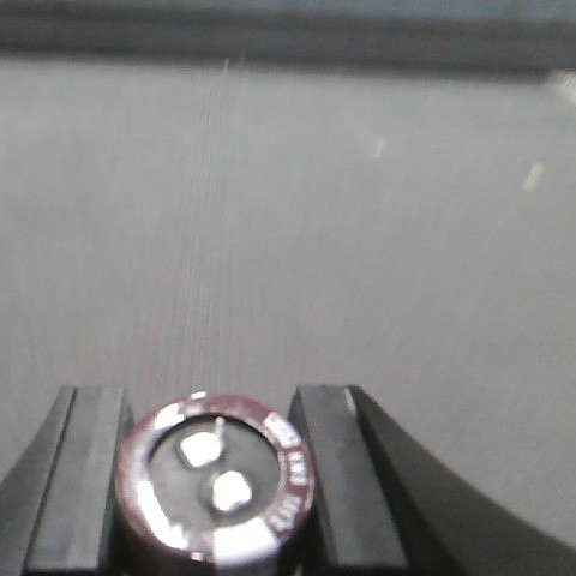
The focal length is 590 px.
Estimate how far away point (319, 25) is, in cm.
48.4
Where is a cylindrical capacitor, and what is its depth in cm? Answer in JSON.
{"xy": [214, 474], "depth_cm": 8.9}
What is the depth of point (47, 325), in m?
0.236
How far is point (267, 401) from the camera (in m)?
0.209
